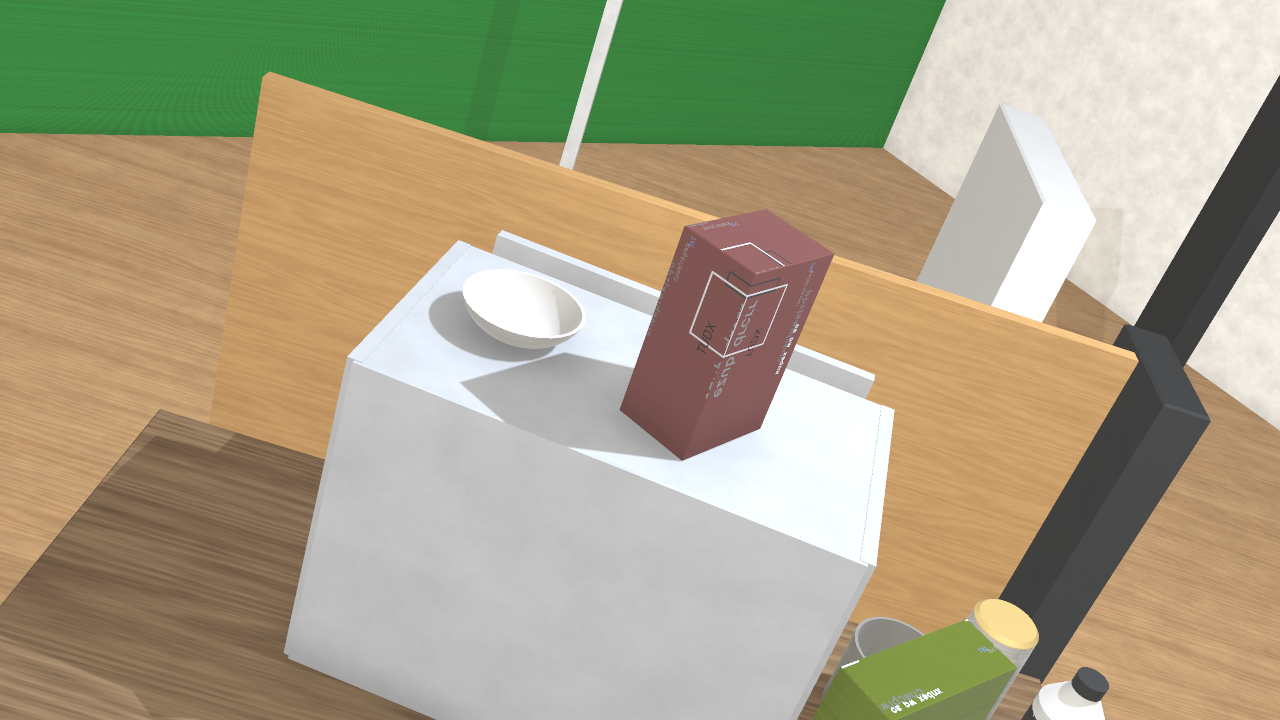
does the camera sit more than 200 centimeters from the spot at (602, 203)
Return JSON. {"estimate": false}
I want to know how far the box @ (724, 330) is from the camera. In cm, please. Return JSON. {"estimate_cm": 90.2}
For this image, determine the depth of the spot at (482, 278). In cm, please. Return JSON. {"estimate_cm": 104.8}
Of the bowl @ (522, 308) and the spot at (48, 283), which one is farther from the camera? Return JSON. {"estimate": "spot at (48, 283)"}
